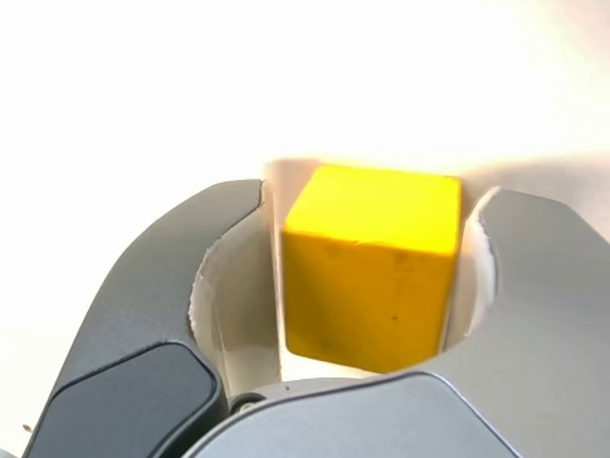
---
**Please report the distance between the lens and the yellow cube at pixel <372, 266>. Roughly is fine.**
Roughly 11 cm.

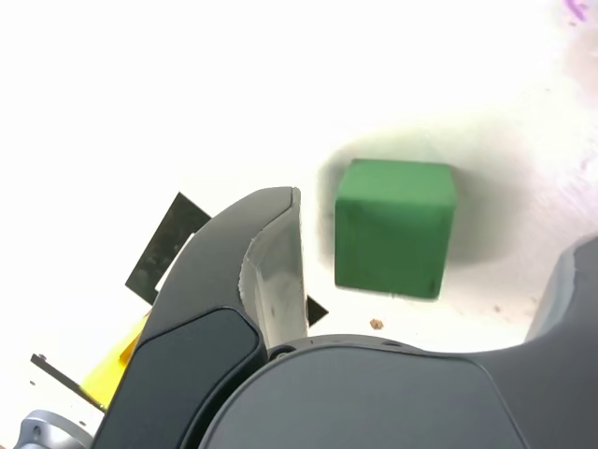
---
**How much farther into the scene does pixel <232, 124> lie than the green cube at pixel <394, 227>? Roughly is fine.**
4 cm more distance.

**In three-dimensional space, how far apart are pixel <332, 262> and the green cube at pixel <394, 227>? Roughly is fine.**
Just about 7 cm.

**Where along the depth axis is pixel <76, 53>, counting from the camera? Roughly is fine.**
It's about 18 cm away.

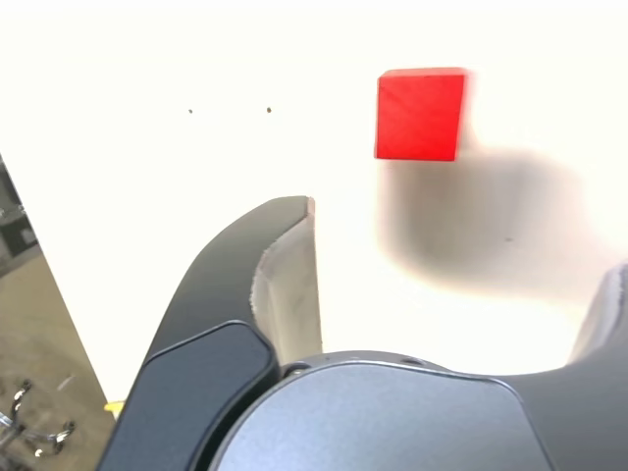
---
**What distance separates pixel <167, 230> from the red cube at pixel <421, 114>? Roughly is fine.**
Roughly 23 cm.

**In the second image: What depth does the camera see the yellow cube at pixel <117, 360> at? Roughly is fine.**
About 15 cm.

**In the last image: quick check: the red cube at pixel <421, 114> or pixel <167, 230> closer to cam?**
The nearer one is the red cube at pixel <421, 114>.

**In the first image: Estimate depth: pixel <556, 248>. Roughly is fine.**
8 cm from the camera.

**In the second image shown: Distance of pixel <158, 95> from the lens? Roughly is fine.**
I'd estimate 17 cm.

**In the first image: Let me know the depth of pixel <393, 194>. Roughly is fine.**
The depth is 13 cm.

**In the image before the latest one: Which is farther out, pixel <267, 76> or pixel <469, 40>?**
That would be pixel <267, 76>.

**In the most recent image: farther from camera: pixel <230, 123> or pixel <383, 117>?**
Pixel <230, 123> is farther.

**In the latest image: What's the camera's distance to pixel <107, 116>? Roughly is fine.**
29 cm from the camera.

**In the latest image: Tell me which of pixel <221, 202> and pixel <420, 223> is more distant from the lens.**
Pixel <221, 202> is further.

